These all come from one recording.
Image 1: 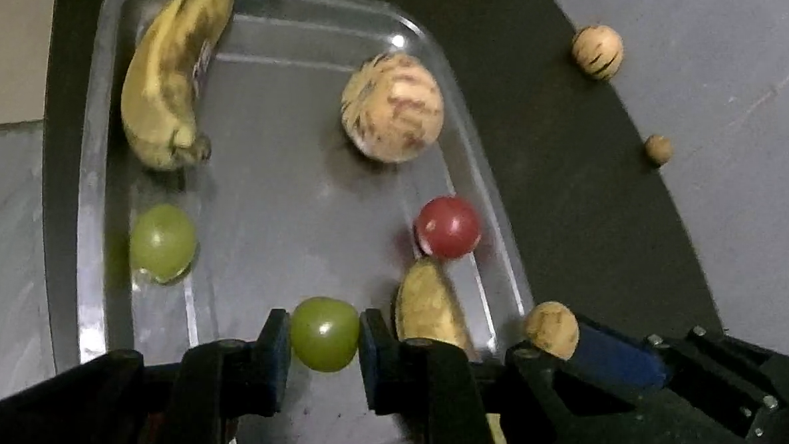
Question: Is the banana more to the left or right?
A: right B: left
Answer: B

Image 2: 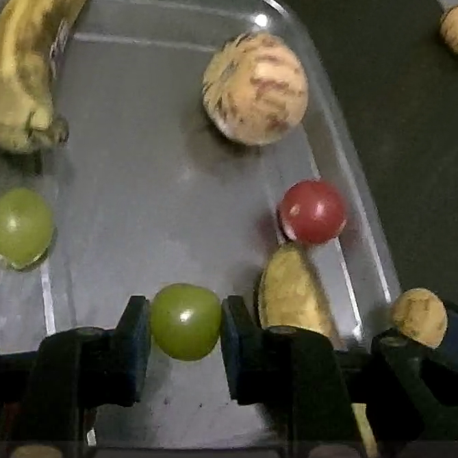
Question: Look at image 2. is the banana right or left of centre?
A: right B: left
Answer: B

